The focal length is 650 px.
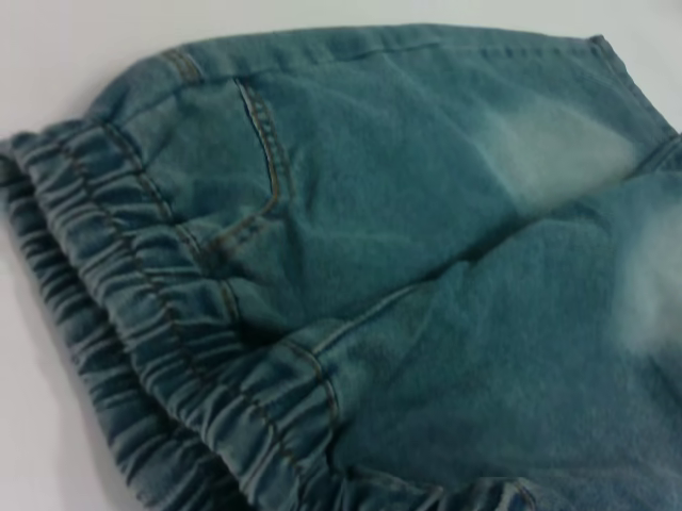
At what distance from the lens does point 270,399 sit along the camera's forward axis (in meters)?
0.21

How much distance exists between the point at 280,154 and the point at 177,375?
0.12 m

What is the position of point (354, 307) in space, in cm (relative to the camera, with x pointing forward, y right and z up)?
(26.1, 0.8, -2.0)

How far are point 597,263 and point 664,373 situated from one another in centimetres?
7.2

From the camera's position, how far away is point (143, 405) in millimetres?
207

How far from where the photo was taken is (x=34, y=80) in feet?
0.86

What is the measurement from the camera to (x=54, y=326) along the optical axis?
0.696 feet

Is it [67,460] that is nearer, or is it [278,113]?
[67,460]

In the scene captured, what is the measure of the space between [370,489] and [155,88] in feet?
0.58

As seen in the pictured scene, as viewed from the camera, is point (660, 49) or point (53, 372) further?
point (660, 49)

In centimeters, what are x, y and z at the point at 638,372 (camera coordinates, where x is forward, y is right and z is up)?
(33.7, 15.7, -5.8)

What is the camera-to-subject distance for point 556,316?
0.31 meters

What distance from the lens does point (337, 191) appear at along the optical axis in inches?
11.67

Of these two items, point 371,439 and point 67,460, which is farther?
point 371,439

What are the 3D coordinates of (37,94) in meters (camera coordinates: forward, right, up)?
(0.259, -0.117, 0.065)

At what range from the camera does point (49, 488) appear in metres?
0.19

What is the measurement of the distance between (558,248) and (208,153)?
0.17 m

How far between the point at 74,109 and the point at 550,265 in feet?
0.74

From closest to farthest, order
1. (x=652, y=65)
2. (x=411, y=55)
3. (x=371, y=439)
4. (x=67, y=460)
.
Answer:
(x=67, y=460)
(x=371, y=439)
(x=411, y=55)
(x=652, y=65)

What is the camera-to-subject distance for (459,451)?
0.26 metres

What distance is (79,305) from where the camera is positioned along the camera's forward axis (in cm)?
21.1

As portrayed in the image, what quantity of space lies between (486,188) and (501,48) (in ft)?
0.51

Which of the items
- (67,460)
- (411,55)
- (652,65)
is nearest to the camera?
(67,460)
